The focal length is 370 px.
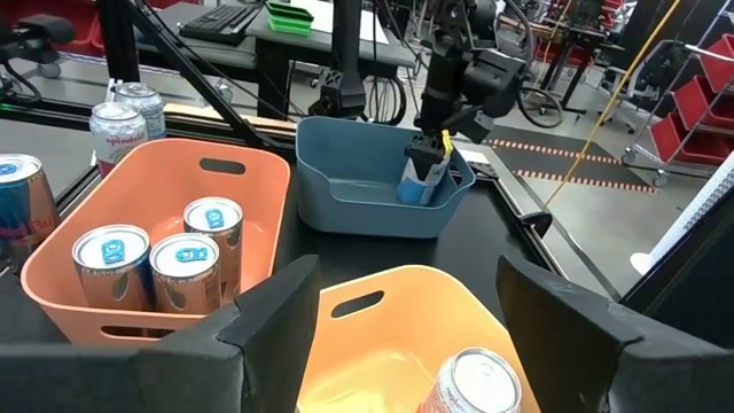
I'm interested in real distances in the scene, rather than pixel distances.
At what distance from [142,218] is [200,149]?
111mm

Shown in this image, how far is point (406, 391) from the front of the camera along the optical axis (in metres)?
0.390

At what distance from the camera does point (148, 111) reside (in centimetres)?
56.0

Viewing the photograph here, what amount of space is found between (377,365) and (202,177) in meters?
0.334

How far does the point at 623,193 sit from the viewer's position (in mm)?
3060

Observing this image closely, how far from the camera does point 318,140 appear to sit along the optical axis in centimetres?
65.6

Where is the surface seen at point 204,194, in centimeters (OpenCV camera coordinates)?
(-23.3, -1.8, 51.7)

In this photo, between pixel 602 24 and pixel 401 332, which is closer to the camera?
pixel 401 332

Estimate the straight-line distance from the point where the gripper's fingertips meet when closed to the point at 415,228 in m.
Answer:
0.489

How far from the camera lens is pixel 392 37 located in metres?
1.165

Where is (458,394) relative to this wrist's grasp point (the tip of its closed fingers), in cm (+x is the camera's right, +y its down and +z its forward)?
(5.3, 11.8, 16.3)

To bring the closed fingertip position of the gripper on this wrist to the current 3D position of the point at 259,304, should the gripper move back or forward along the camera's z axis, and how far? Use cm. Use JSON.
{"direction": "back", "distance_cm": 3.6}

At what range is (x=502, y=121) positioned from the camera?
3909mm

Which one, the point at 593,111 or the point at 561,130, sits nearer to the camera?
the point at 561,130

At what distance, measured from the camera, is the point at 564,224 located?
8.084ft

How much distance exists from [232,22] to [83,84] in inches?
88.26

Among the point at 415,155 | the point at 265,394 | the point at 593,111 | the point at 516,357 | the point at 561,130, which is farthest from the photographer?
the point at 593,111

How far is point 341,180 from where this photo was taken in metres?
0.706

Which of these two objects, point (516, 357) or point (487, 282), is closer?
point (516, 357)

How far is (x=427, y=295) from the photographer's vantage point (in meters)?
0.392

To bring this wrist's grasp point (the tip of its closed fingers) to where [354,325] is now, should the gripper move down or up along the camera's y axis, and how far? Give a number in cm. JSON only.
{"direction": "down", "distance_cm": 9.9}

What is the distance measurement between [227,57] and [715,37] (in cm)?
416.0

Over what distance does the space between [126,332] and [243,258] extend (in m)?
0.206

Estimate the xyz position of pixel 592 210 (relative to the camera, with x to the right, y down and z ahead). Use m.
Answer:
(1.606, 0.021, 2.699)

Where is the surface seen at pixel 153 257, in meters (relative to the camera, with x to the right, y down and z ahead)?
(-0.175, 0.040, 0.295)

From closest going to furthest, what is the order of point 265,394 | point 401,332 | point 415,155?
point 265,394, point 401,332, point 415,155

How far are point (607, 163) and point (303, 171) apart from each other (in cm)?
385.8
